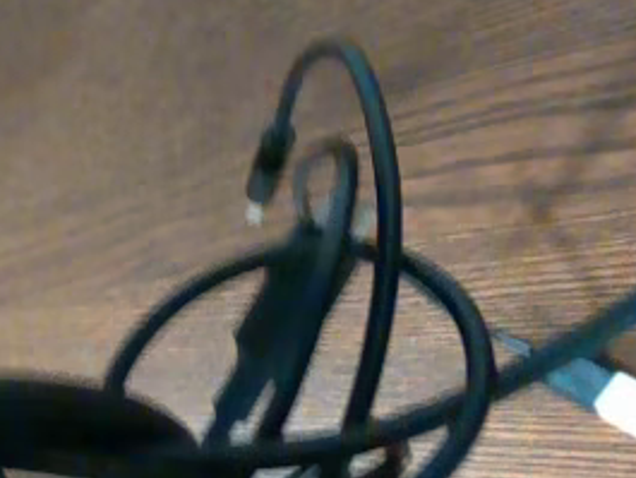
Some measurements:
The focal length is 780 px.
How far off is the spot at pixel <162, 106> from whoever took this picture?
Answer:
Approximately 12.2 inches.
How far off is the spot at pixel <493, 423> from whoever took this picture?
Answer:
Approximately 9.2 inches.
How far off is the spot at pixel <594, 152> from whoever took this picture?
Answer:
Approximately 8.8 inches.
How far off is the spot at pixel <92, 325> from whoever took this picture?
Answer:
Approximately 13.0 inches.
How far off is the spot at pixel <217, 49> from whoever took this picture?
Answer:
Approximately 11.6 inches.
How far off is the spot at pixel <214, 263> from whoever took this picture?
Answer:
Approximately 11.6 inches.
